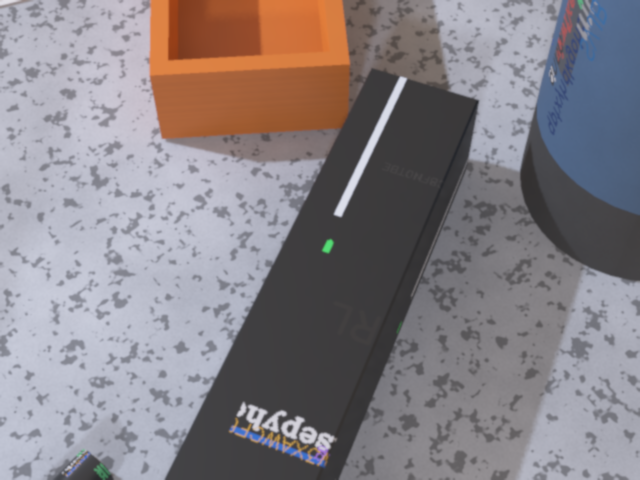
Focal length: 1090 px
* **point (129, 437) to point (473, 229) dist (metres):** 0.149
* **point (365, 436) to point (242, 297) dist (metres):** 0.069
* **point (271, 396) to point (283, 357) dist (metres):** 0.014
